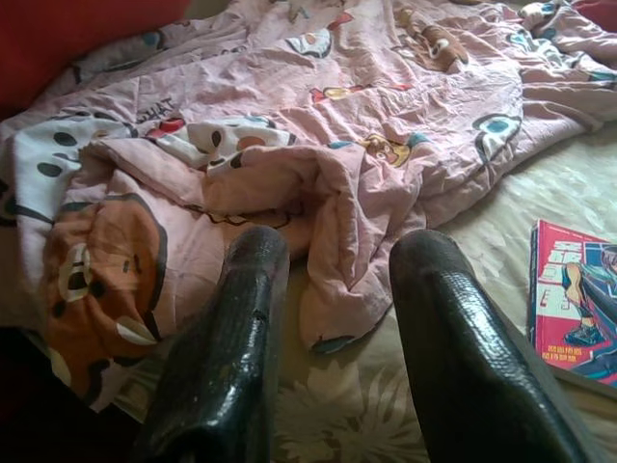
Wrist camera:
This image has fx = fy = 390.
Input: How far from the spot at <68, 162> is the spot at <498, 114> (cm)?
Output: Roughly 55.3 cm
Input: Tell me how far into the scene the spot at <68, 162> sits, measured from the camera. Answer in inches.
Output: Roughly 17.1 in
